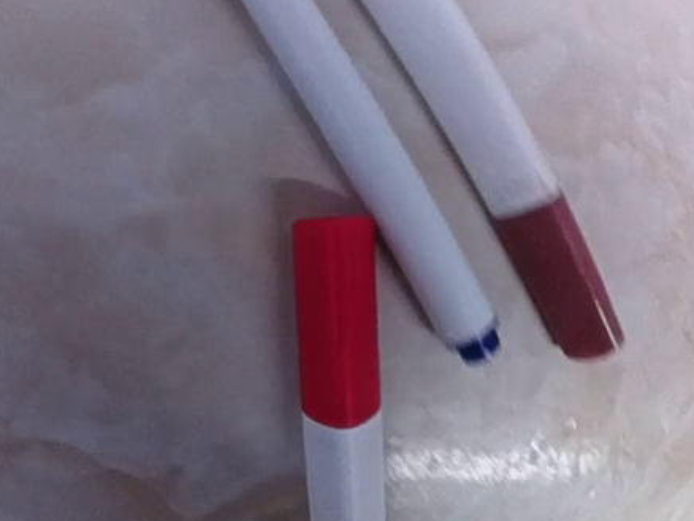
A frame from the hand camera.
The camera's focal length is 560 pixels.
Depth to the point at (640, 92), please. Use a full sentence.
Judging by eye, the point at (640, 92) is 99 millimetres from the camera.
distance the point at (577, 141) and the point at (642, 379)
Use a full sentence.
The direct distance between the point at (577, 141) and the point at (642, 379) works out to 50 millimetres.
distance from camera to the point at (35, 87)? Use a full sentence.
The range from the camera to the point at (35, 87) is 77 millimetres.
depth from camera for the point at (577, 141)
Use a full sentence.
The camera sees the point at (577, 141) at a depth of 96 millimetres.
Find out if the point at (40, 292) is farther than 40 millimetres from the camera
yes
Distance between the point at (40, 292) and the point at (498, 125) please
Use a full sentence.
The distance separating the point at (40, 292) and the point at (498, 125) is roughly 77 millimetres.
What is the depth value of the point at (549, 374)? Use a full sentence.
Looking through the camera, the point at (549, 374) is about 98 millimetres away.
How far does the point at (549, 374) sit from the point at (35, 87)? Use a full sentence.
The distance separating the point at (35, 87) and the point at (549, 374) is roughly 102 millimetres.
